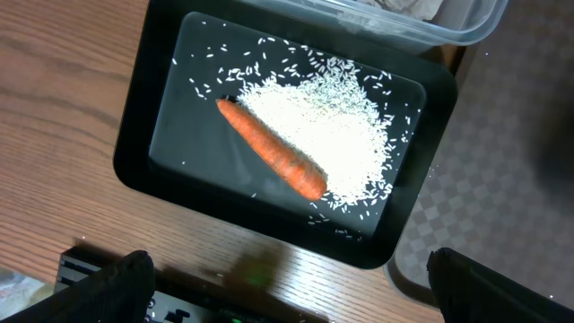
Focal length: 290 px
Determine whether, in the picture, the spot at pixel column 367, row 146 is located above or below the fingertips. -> Above.
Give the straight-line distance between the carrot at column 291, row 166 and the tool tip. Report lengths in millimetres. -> 173 millimetres.
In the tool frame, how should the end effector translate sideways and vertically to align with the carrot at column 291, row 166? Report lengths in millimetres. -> Right 3 millimetres, then down 48 millimetres.
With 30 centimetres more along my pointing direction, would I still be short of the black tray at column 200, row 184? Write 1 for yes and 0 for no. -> 0
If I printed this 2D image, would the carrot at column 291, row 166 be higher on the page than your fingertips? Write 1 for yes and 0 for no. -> 1.
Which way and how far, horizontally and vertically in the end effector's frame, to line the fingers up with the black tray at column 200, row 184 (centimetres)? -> Left 9.2 centimetres, then down 8.2 centimetres.
